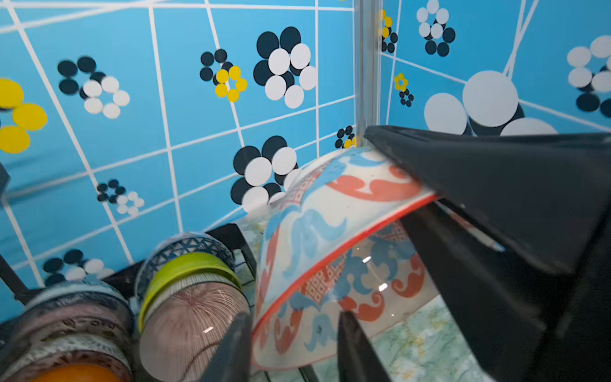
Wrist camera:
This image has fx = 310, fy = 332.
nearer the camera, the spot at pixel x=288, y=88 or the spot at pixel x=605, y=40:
spot at pixel x=605, y=40
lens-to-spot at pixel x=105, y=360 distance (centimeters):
28
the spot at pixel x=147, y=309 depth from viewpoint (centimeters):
32
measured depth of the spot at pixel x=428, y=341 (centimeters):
38
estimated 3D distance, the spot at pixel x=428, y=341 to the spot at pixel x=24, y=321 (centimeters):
42
